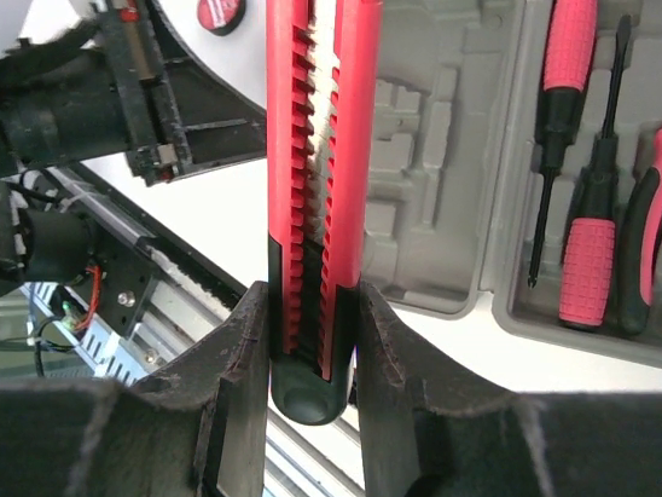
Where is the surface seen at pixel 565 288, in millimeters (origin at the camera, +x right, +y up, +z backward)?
(121, -20, -244)

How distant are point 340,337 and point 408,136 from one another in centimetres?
19.0

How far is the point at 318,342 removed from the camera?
0.440 ft

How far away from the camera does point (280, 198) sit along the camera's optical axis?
0.114 meters

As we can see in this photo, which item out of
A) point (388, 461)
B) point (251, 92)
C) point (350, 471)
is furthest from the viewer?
point (251, 92)

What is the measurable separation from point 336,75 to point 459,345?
22.2 cm

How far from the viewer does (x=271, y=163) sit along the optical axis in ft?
0.367

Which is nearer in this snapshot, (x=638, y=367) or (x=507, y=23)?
(x=638, y=367)

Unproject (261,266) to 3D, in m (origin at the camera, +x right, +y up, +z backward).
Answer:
(-0.052, -0.013, -0.353)

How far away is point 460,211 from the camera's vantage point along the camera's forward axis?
0.284 meters

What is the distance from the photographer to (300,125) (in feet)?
0.350

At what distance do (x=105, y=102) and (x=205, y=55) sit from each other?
185mm

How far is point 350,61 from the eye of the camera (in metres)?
0.097

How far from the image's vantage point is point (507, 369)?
27.3 cm

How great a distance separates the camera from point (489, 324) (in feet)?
0.915

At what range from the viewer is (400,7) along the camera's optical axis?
1.018 ft

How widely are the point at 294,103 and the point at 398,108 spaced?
0.687 feet

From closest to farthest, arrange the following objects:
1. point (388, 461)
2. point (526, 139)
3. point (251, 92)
point (388, 461) < point (526, 139) < point (251, 92)

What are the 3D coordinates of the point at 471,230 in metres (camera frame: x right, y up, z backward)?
(0.083, 0.011, -0.281)

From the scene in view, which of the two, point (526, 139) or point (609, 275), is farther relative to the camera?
point (526, 139)

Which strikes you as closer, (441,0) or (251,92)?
(441,0)

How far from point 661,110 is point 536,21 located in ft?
0.267

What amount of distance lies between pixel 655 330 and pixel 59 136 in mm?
303
